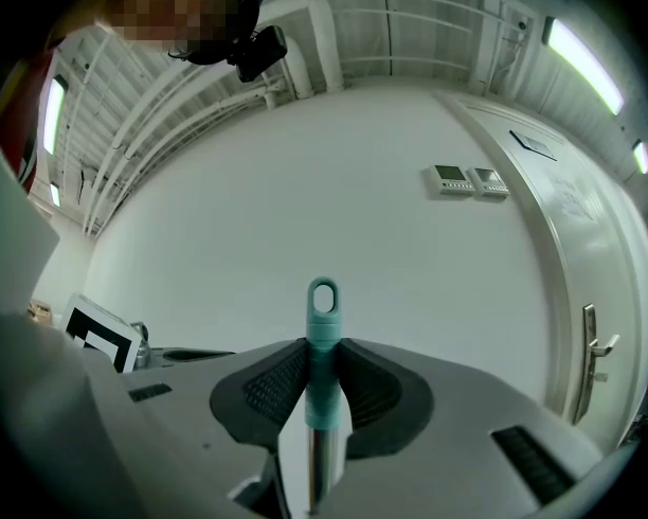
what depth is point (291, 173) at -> about 40.0 centimeters
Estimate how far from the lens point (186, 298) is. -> about 33.6 centimeters
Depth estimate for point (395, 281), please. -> about 24.8 centimeters
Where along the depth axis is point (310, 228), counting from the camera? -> about 31.9 centimeters
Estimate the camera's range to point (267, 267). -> about 30.8 centimeters
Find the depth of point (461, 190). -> about 26.9 centimeters
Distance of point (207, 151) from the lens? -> about 66.4 centimeters
